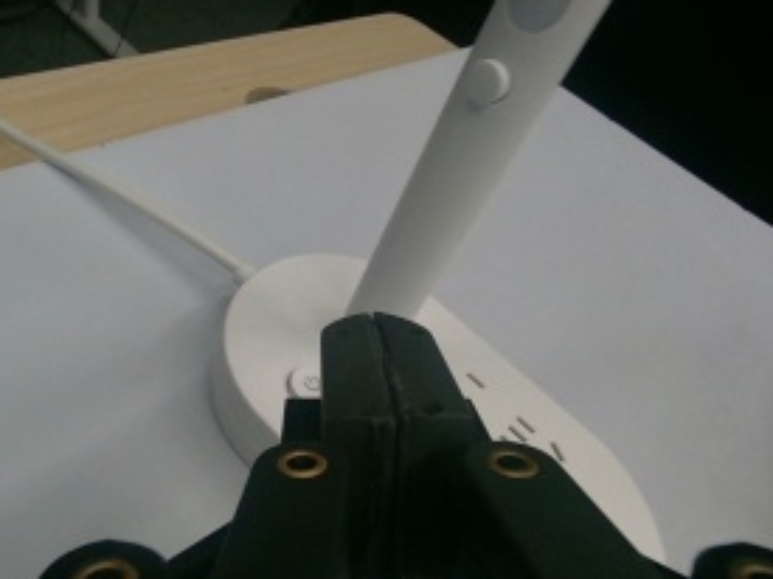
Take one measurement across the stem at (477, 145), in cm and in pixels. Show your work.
Actual size ≈ 2.0 cm
Endpoints: (437, 121), (506, 163)
Size in pixels = sqrt((506 - 437)^2 + (163 - 121)^2) = 81 px
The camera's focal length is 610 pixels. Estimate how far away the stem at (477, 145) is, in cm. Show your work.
Depth = focal length * actual size / size in pixels = 610 * 2.0 / 81 = 15.1 cm
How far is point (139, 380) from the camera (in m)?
0.226
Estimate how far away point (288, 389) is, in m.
0.204
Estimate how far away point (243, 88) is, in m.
0.410
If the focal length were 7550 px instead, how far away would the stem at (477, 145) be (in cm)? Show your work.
Depth = focal length * actual size / size in pixels = 7550 * 2.0 / 81 = 186.4 cm
